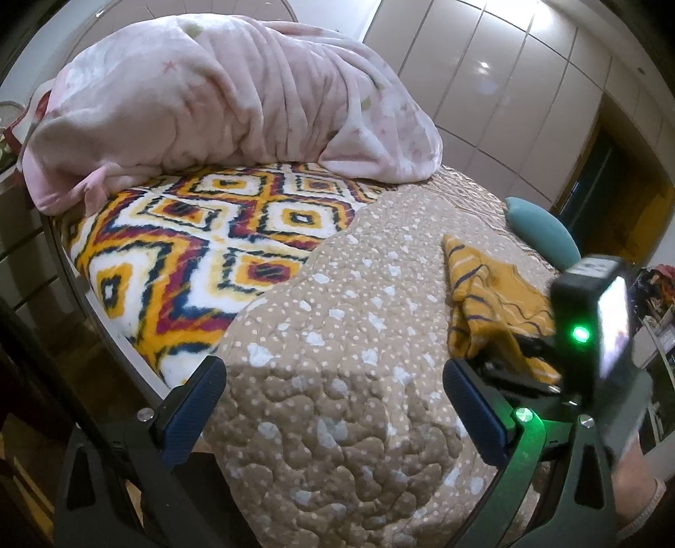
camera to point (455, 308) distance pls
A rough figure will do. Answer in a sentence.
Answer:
Along the camera's viewing axis, point (455, 308) is 26 cm out.
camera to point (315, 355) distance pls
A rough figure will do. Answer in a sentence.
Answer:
Along the camera's viewing axis, point (315, 355) is 16 cm out.
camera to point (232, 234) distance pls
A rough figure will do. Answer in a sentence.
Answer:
Along the camera's viewing axis, point (232, 234) is 24 cm out.
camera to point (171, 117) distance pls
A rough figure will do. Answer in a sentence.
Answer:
Along the camera's viewing axis, point (171, 117) is 22 cm out.
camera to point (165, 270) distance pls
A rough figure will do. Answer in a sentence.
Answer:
Along the camera's viewing axis, point (165, 270) is 16 cm out.
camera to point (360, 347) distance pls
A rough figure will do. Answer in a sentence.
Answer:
Along the camera's viewing axis, point (360, 347) is 18 cm out.
